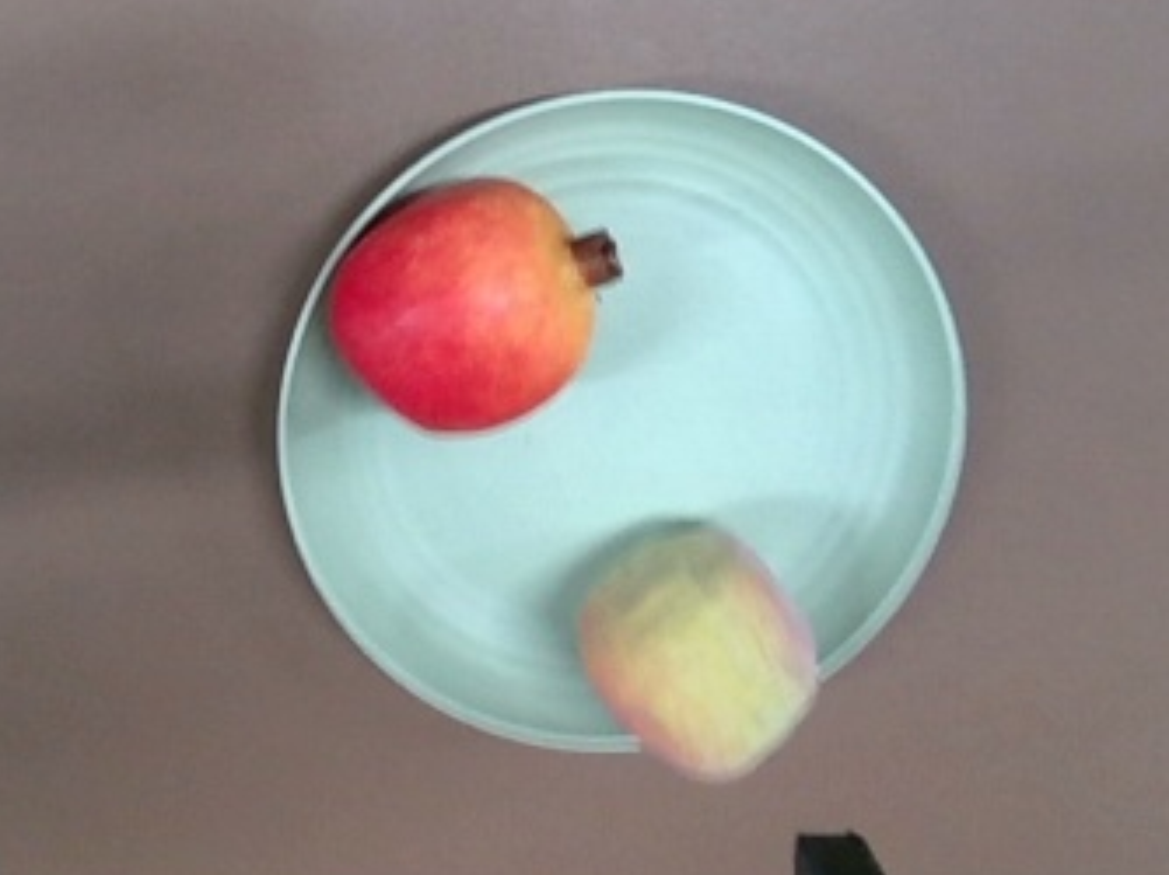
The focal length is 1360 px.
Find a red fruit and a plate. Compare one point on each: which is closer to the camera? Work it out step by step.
Red fruit: pixel (463, 306), depth ≈ 39.6 cm
Plate: pixel (792, 362), depth ≈ 46.0 cm
Compare the depths: 39.6 < 46.0
Closer to the camera: red fruit
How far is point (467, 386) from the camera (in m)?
0.406
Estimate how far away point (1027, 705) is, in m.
0.504
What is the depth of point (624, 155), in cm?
43.7
